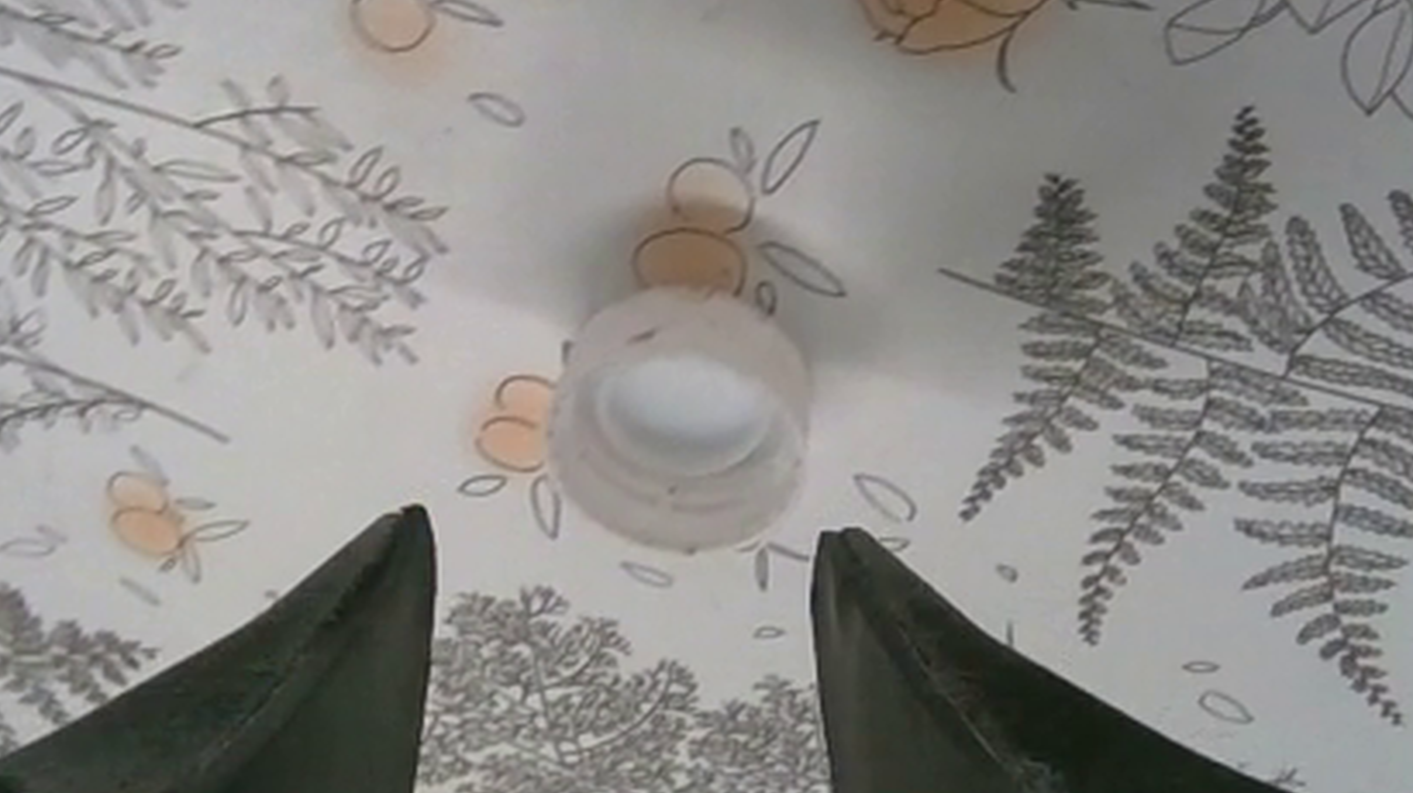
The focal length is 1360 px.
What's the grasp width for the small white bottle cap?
approx. 3.0 cm
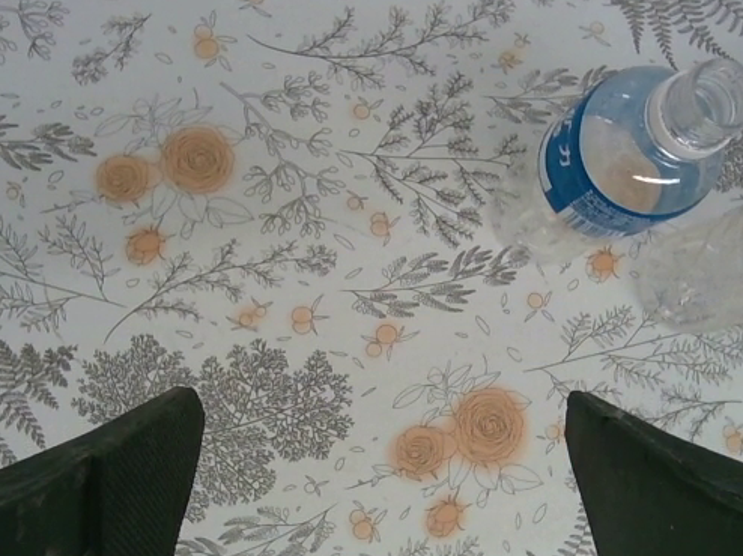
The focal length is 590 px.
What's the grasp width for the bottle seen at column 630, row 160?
approx. 6.1 cm
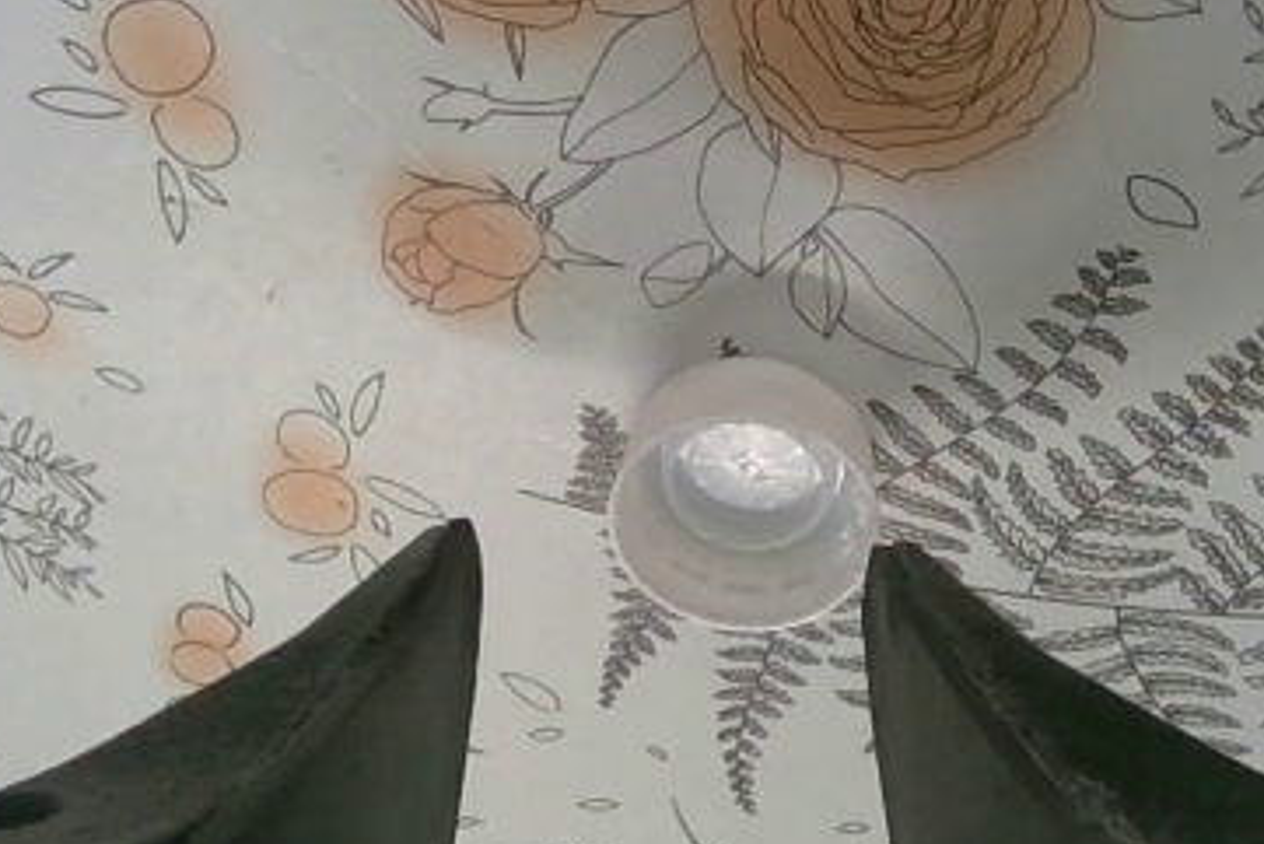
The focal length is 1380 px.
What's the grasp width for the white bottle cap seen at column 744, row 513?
approx. 3.1 cm
